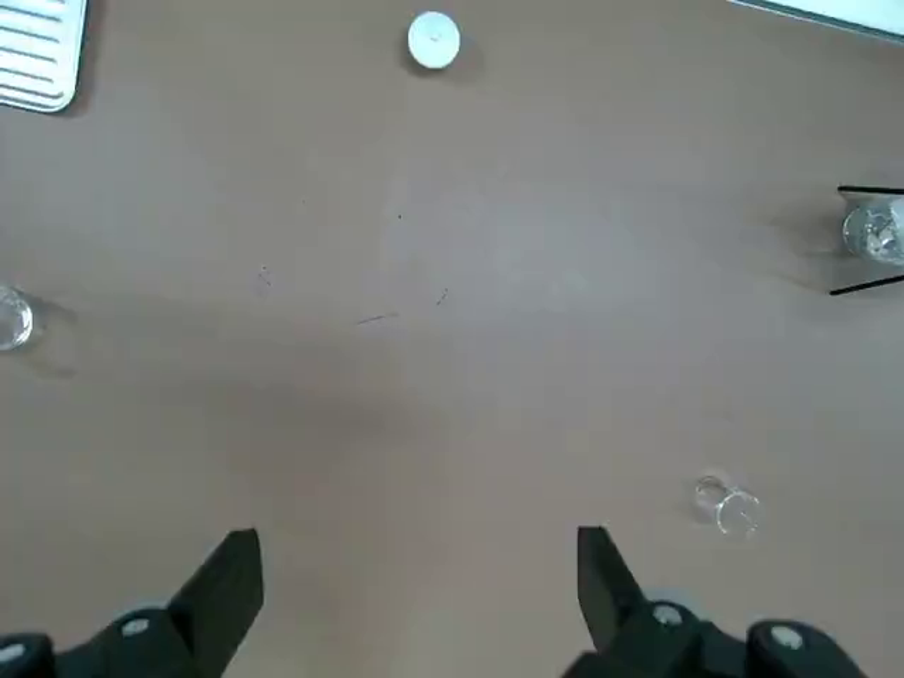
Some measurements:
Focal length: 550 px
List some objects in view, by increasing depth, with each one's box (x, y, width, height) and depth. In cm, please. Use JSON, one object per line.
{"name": "white round cap", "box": [408, 11, 52, 58], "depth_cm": 54.0}
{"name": "small clear glass", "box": [0, 285, 34, 67], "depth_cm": 57.6}
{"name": "small clear glass", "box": [695, 475, 66, 63], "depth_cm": 63.9}

